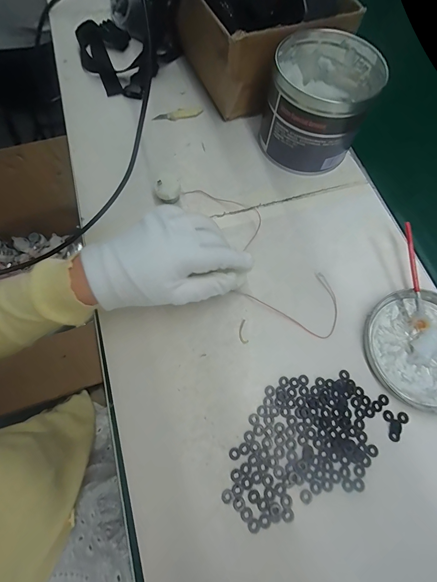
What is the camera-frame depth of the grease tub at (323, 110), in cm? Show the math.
Edges: (323, 28), (323, 173)
Actual size parallel to the image plane ≈ 18.9 cm
Size in the image = 173 - 28 = 145 px
Focal length ≈ 280 px
Depth = focal length * actual size / size in the image = 280 * 18.9 / 145 = 36.5 cm
